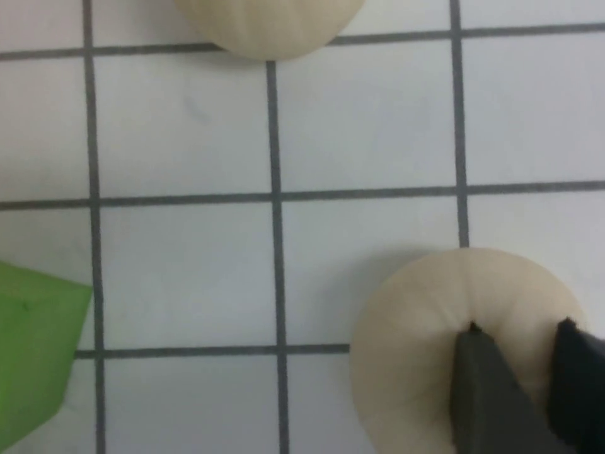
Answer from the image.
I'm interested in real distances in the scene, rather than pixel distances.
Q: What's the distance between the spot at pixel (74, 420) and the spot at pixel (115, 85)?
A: 9.0 cm
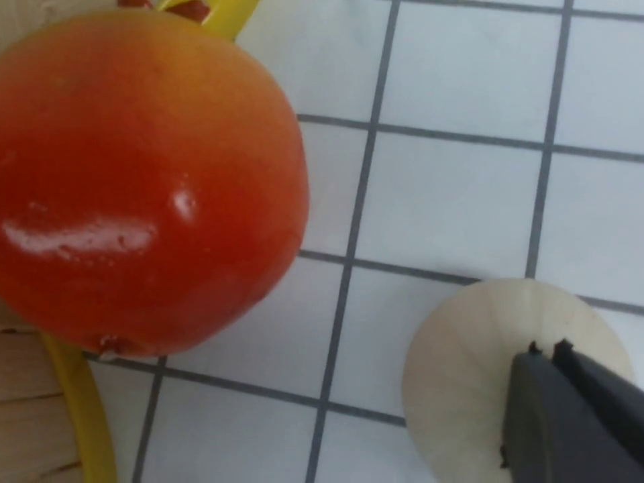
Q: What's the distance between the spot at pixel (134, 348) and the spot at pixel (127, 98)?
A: 5.2 cm
